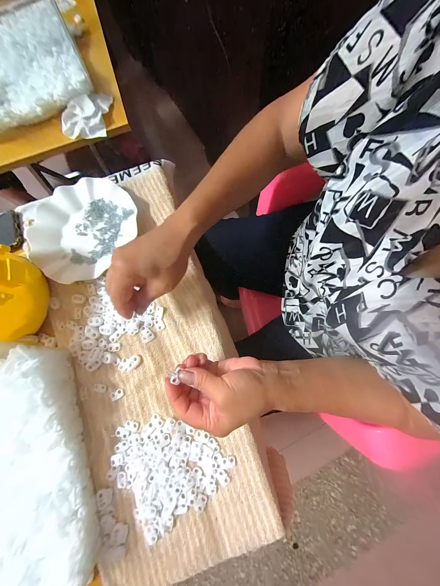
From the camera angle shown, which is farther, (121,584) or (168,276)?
(121,584)

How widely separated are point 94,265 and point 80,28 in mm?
664

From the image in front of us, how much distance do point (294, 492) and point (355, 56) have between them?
3.398 ft

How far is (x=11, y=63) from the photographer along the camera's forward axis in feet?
1.402

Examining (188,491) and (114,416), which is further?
(114,416)

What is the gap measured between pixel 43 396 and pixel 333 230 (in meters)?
0.376

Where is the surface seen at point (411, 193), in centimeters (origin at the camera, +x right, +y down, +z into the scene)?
(14.2, -7.4, 14.8)

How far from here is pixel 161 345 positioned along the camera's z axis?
30.5 cm

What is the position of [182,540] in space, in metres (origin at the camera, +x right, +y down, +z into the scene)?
(-0.048, 0.312, 0.251)

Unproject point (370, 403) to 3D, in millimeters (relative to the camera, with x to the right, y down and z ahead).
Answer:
(183, 135, 243)

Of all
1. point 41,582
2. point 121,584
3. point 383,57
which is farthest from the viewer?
point 121,584

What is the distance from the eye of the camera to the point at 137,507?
0.257 m

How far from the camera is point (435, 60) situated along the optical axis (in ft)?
0.444

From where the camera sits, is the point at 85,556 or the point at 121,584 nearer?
the point at 85,556

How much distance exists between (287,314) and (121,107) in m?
0.565

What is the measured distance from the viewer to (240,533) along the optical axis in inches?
9.74

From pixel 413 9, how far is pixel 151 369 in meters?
0.418

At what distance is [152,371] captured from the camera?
0.968 feet

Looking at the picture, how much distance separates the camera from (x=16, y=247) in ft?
1.178

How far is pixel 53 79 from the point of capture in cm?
39.9

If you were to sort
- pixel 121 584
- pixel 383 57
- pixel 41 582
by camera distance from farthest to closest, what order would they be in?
pixel 121 584 > pixel 41 582 > pixel 383 57

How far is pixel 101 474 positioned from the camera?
269 millimetres

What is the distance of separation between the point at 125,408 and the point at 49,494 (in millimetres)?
106
